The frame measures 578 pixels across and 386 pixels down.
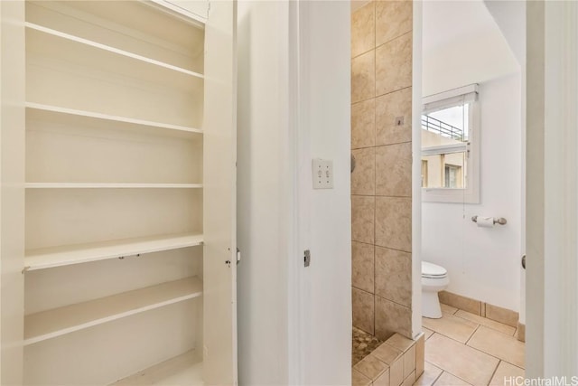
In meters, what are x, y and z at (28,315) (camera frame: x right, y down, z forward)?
(-1.11, 0.52, 1.05)

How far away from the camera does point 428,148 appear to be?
2625 mm

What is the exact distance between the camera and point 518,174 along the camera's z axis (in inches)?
78.5

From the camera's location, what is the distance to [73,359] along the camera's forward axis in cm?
116

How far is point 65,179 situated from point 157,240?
49 cm

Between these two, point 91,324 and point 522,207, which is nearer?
point 91,324

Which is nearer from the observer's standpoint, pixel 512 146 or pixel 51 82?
pixel 51 82

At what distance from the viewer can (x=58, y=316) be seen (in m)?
1.06

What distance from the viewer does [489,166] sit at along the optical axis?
2191 millimetres

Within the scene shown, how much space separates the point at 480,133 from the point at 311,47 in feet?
7.03

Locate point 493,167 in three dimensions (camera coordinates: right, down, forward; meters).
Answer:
(1.79, -0.22, 2.17)

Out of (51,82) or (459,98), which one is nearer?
(51,82)

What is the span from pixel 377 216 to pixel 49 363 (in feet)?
6.30

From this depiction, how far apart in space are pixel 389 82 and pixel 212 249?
154 cm

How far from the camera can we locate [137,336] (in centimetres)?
132

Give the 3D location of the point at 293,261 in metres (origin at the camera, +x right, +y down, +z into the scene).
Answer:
(0.01, 0.23, 0.83)

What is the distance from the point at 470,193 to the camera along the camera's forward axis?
2.30m

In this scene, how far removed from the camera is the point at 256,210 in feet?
3.33

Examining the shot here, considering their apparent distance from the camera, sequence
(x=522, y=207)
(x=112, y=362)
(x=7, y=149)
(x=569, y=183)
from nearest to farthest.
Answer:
(x=569, y=183), (x=7, y=149), (x=112, y=362), (x=522, y=207)

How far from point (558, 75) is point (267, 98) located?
0.79 m

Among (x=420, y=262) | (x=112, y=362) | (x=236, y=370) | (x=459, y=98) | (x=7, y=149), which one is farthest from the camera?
(x=459, y=98)

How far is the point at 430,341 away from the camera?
73.9 inches

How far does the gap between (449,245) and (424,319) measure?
764 millimetres
